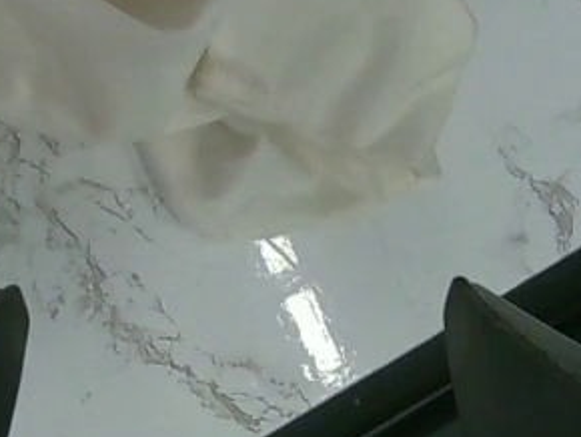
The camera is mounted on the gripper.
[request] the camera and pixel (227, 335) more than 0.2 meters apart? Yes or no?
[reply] Yes
